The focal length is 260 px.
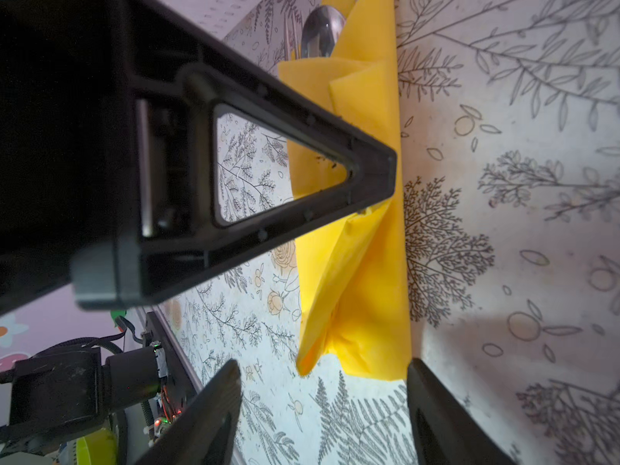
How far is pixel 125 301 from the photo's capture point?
59mm

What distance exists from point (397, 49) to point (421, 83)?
0.076 feet

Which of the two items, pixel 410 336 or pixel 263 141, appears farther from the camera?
pixel 263 141

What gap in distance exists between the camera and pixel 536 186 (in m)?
0.084

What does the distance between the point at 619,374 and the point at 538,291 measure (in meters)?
0.026

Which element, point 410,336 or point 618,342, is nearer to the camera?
point 618,342

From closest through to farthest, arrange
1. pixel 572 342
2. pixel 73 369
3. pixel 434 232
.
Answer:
pixel 572 342, pixel 434 232, pixel 73 369

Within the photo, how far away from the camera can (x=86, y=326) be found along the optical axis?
57.6 centimetres

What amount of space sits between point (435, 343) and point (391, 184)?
2.71 inches

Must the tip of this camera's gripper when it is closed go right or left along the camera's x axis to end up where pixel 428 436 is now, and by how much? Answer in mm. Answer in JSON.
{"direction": "right", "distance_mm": 32}

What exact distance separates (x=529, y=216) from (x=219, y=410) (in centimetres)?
11.5

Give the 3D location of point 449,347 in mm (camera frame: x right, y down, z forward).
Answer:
(58, 44, 105)

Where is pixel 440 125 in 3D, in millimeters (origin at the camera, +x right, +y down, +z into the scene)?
(55, -43, 107)

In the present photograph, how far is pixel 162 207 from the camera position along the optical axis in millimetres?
63

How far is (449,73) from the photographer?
0.104 meters

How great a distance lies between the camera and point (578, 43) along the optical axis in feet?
0.248

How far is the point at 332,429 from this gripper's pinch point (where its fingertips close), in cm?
8.3

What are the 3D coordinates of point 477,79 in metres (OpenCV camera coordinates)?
(0.065, -0.056, 0.096)

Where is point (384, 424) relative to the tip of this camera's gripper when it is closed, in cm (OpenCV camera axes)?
(3.3, 3.9, 3.2)

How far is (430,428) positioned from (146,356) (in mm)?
400

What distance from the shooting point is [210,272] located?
2.65 inches

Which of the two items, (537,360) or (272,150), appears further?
(272,150)

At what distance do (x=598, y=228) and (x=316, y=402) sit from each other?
0.517 ft

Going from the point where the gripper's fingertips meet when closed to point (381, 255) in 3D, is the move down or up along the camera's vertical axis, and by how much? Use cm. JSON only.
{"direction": "up", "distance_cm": 3.9}

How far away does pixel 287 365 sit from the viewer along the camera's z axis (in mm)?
185

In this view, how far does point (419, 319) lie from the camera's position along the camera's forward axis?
4.50 inches

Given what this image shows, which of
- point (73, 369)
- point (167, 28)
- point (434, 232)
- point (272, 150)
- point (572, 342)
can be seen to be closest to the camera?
point (167, 28)
